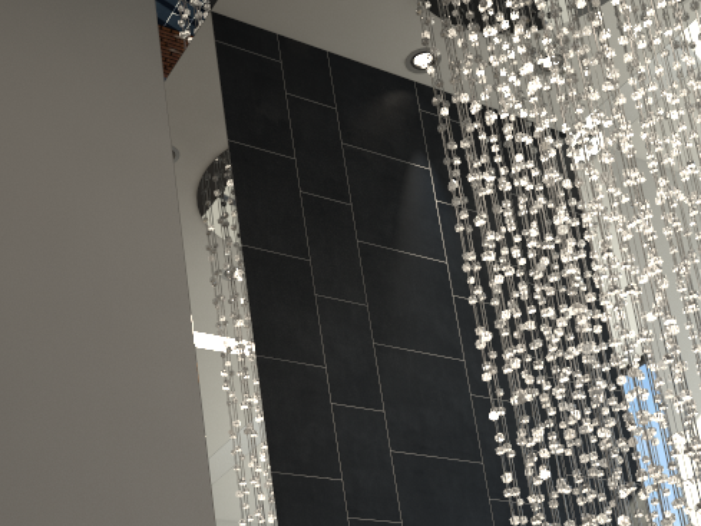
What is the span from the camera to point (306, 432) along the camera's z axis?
18.1ft

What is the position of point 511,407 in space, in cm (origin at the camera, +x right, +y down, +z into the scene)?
(81, 72, 632)

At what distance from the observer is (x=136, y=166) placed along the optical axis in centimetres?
577

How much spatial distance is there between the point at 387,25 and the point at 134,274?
6.92ft

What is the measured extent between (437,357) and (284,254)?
91 centimetres

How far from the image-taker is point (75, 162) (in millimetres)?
5593

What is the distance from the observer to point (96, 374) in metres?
5.08

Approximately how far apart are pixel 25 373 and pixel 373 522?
1.63 m

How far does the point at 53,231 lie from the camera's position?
534cm

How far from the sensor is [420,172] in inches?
269

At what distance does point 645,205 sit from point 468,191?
6.22 feet

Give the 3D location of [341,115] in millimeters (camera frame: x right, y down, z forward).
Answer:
(-42, -704, 6701)

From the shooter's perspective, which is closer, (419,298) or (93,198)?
(93,198)

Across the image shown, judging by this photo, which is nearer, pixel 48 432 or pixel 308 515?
pixel 48 432

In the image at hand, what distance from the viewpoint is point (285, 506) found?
17.2 ft

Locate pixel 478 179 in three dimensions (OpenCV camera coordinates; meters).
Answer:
(0.57, -0.35, 5.81)

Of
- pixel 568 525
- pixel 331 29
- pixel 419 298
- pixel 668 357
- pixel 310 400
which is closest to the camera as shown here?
pixel 668 357

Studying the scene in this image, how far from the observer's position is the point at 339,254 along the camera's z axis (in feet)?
20.3

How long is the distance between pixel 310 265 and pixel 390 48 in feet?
4.76

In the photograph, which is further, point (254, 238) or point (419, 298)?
point (419, 298)

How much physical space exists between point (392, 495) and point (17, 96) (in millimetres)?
2307

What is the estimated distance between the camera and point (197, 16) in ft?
21.2

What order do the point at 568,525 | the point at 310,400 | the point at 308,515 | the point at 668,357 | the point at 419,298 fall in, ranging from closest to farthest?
the point at 668,357
the point at 568,525
the point at 308,515
the point at 310,400
the point at 419,298
